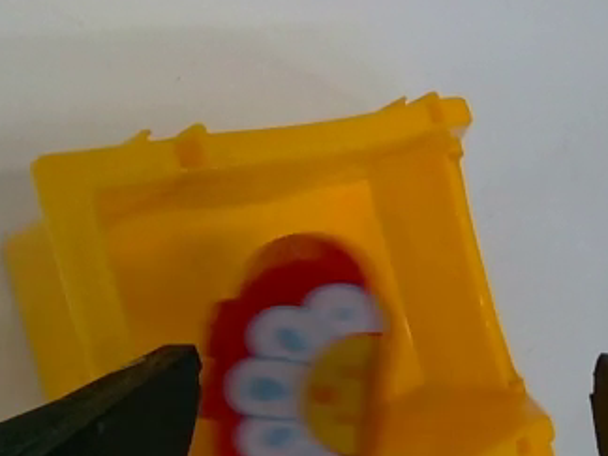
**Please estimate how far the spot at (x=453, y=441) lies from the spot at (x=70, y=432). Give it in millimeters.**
They're about 163 millimeters apart.

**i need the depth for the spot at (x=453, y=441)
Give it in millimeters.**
About 237 millimeters.

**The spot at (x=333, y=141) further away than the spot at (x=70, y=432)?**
Yes

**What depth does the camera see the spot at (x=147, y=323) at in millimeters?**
The spot at (x=147, y=323) sits about 250 millimeters away.

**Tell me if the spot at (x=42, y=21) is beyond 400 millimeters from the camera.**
No

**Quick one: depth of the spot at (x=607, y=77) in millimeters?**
Roughly 444 millimeters from the viewpoint.

